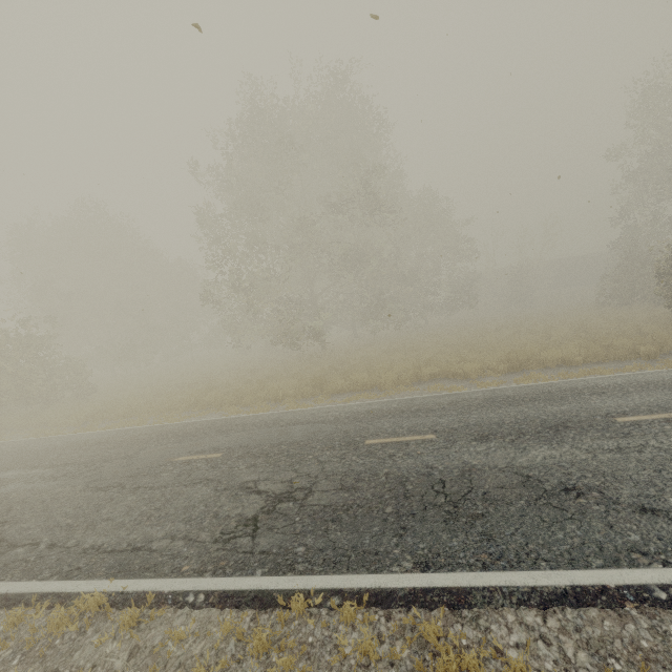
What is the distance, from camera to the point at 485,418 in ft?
25.5

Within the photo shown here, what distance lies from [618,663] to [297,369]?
1677 centimetres

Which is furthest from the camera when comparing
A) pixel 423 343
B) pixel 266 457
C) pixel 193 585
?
pixel 423 343

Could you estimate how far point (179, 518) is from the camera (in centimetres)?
566

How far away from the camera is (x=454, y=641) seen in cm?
314

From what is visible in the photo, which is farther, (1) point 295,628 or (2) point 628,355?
(2) point 628,355

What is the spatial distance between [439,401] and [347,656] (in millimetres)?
7208

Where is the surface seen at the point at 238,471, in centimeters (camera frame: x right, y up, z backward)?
(-202, -282, -698)

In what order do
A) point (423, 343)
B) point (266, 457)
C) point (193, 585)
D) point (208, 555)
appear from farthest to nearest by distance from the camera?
point (423, 343) > point (266, 457) > point (208, 555) > point (193, 585)

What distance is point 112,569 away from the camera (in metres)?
4.71

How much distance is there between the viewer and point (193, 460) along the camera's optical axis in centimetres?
798

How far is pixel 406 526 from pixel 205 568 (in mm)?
2742

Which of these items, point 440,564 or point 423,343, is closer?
point 440,564

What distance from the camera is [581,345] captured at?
43.4 feet

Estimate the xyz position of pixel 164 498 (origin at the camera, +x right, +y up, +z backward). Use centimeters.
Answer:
(-327, -309, -639)

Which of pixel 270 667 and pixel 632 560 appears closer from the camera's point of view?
pixel 270 667

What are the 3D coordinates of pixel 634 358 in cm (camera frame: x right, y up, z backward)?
(1032, -78, -1161)

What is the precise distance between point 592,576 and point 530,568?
560 mm

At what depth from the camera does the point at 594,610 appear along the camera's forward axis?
322 cm

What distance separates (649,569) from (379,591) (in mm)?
2768

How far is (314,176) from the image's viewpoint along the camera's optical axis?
2409 centimetres
